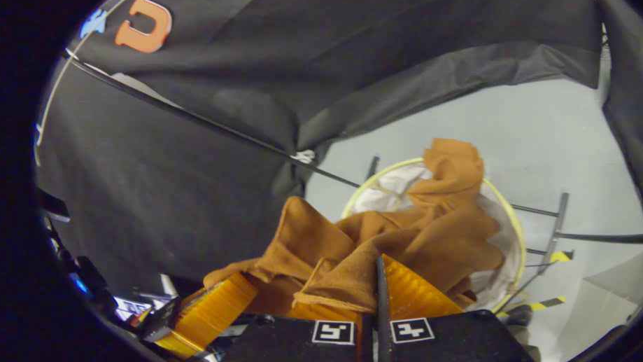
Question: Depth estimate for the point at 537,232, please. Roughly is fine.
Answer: around 477 mm

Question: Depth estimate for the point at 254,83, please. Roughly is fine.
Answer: around 859 mm

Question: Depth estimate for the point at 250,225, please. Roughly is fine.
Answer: around 1289 mm

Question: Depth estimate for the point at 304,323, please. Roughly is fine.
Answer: around 67 mm

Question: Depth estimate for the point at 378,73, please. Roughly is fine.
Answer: around 847 mm

